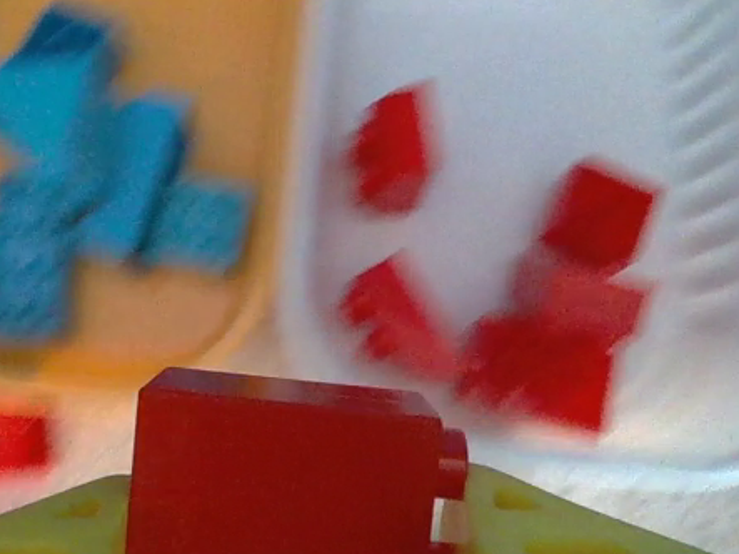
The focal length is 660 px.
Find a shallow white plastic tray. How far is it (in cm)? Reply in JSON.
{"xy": [609, 9], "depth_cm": 28.6}
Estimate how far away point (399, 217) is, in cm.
26.4
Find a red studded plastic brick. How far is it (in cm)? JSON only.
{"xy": [284, 493], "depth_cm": 8.0}
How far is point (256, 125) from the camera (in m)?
0.27
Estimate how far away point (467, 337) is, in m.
0.24
